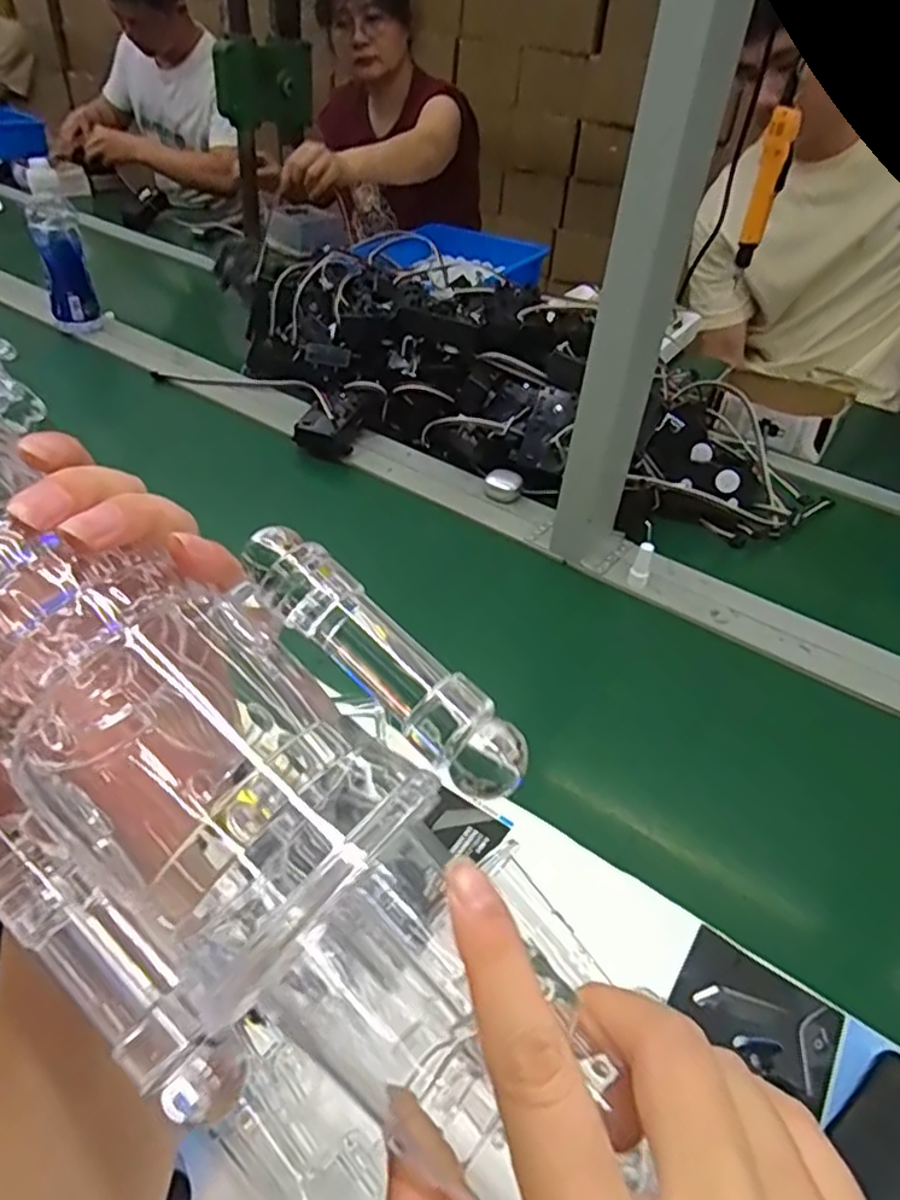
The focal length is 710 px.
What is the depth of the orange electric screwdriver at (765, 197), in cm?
101.2
